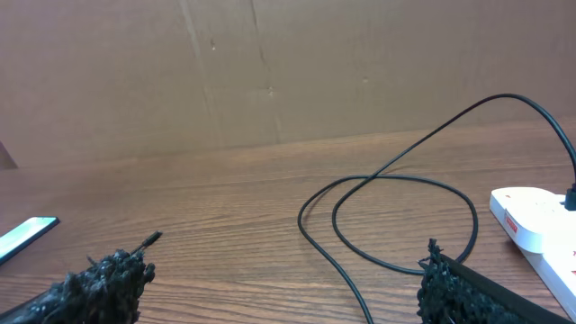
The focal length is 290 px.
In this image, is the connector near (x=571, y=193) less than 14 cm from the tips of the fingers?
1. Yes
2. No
2
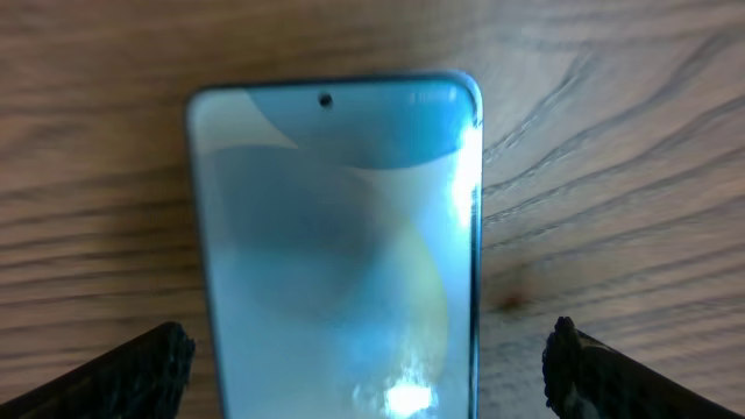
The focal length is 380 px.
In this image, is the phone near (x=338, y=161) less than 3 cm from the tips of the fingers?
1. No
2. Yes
1
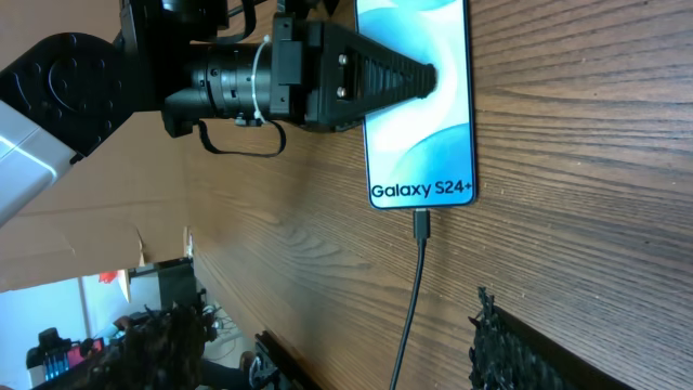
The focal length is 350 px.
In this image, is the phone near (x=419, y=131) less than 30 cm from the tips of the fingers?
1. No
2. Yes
2
